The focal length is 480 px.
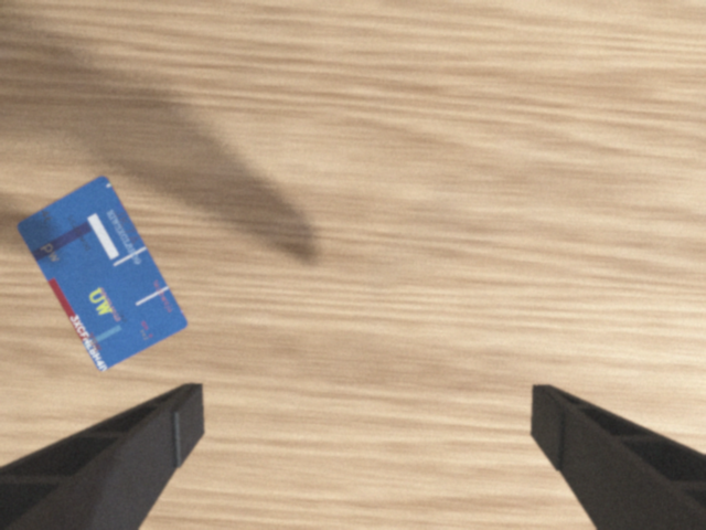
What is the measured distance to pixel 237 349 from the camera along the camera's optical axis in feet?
0.808

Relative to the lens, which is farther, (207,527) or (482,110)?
(207,527)

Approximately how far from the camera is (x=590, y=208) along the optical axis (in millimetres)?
231

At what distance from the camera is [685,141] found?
22.6 cm

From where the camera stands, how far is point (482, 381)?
24.2cm

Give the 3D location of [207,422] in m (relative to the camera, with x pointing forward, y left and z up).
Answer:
(0.251, 0.075, -0.081)

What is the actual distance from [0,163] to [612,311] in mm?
311

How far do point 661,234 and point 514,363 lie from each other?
0.304 ft

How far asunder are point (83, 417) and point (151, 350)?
53 mm

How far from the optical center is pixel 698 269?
232mm

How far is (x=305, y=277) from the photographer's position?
24.1 cm

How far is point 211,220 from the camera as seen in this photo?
240 millimetres

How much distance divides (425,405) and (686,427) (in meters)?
0.129

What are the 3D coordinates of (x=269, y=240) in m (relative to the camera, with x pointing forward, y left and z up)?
(0.240, 0.041, 0.012)

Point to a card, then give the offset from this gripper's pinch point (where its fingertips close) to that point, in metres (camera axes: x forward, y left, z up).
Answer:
(102, 274), offset (0.091, 0.131, 0.041)

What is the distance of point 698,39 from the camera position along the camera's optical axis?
8.73 inches

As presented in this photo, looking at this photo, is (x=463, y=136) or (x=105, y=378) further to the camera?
(x=105, y=378)
